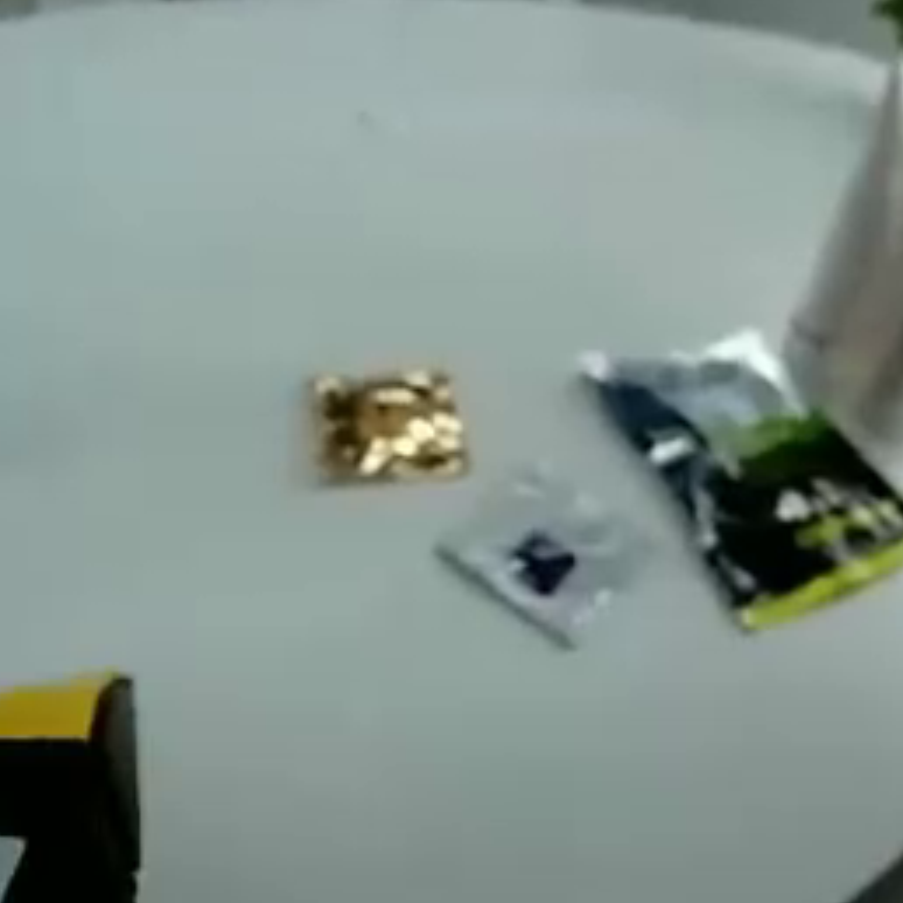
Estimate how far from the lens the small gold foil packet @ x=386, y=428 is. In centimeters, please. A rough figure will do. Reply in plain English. The small gold foil packet @ x=386, y=428 has a depth from the camera of 31 cm.
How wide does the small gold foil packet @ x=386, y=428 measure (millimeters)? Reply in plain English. A grasp on the small gold foil packet @ x=386, y=428 requires a jaw opening of about 62 mm.
